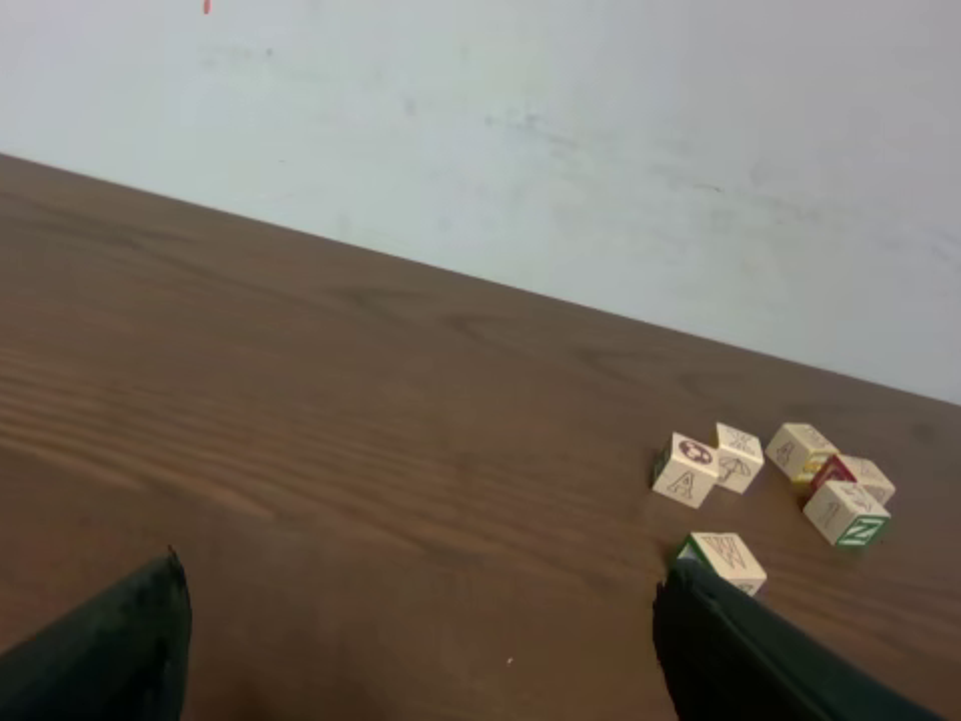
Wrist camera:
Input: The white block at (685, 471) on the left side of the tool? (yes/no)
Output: No.
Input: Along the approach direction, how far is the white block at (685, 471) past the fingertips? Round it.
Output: 10 in.
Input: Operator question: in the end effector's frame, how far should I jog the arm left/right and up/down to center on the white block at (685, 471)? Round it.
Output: Right by 6 in, then down by 6 in.
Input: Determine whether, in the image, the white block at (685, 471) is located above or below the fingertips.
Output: Above.
